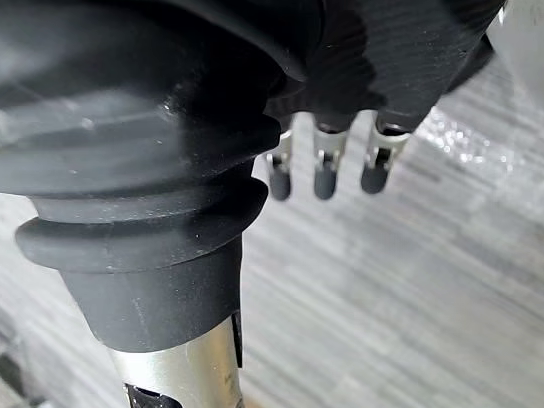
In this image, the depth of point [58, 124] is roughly 5.2 cm.
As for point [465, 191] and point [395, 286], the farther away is point [395, 286].
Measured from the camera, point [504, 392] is 63.0 cm away.
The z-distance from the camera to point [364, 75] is 8.5 cm.
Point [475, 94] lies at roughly 51.7 cm from the camera.
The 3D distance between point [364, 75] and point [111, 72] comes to 6.4 cm.
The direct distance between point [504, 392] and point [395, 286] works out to 34.7 cm.
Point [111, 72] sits 4.6 cm from the camera.
